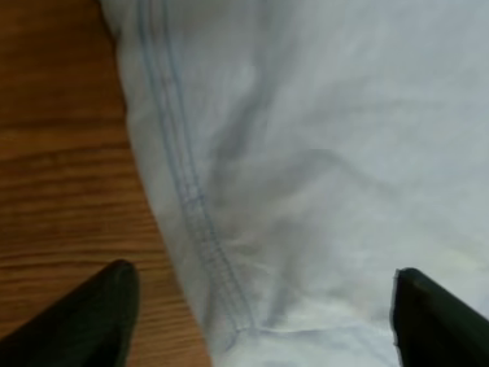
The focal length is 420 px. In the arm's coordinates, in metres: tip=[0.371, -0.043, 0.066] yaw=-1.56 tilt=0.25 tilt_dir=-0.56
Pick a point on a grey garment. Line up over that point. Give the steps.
Grey garment: pixel (401, 62)
Where the gripper would land: (241, 174)
Offset right in the picture ≈ 0.062 m
Offset up in the picture ≈ 0.043 m
Picture right, in the arm's axes = (cos(yaw), sin(yaw)) = (cos(-1.56), sin(-1.56)) = (0.011, -1.000)
Picture up, in the arm's axes = (-sin(yaw), cos(yaw)) = (1.000, 0.011)
Move = offset right × picture right + offset up × picture up = 0.062 × (0.011, -1.000) + 0.043 × (1.000, 0.011) = (0.044, -0.062) m
Goal = tip + move = (0.371, -0.043) + (0.044, -0.062) = (0.415, -0.105) m
Distance to move = √(0.044² + (-0.062)²) = 0.076 m
Lined up before the move (within 0.02 m)? 0.076 ≥ 0.02, so no
